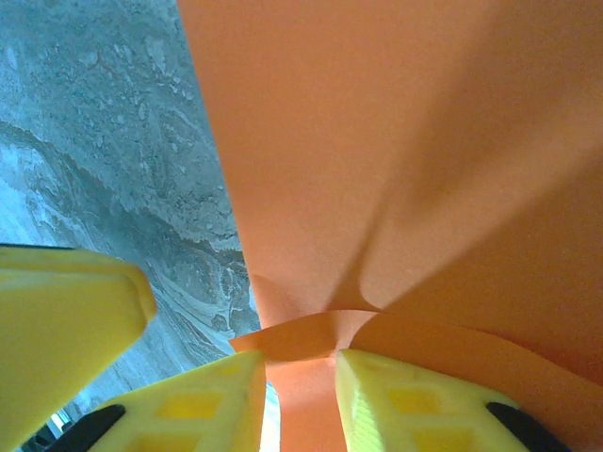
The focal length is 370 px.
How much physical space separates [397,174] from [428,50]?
2.1 cm

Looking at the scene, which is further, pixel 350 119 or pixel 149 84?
pixel 149 84

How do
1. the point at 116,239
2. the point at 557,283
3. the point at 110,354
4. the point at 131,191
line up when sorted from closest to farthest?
the point at 557,283, the point at 110,354, the point at 131,191, the point at 116,239

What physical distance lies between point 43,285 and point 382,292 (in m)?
0.069

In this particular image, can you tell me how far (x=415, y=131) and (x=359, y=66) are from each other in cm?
1.6

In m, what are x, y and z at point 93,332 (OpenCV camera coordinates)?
(-0.045, 0.023, 0.079)

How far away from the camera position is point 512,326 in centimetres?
6.2

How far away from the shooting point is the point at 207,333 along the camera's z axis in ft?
0.443

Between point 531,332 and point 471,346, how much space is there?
0.011 meters

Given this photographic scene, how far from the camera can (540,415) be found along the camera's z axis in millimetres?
63

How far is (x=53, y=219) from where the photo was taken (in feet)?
0.700

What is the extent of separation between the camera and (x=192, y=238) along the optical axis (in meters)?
0.120

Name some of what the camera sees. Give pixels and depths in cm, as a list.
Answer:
- paper (406, 142): 6.4 cm

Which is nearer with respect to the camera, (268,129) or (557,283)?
(557,283)

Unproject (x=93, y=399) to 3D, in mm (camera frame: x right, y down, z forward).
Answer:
(-174, 144, 303)

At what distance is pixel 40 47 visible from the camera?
150 millimetres

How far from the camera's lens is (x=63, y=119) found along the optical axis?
158mm

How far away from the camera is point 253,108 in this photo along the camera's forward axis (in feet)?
0.277
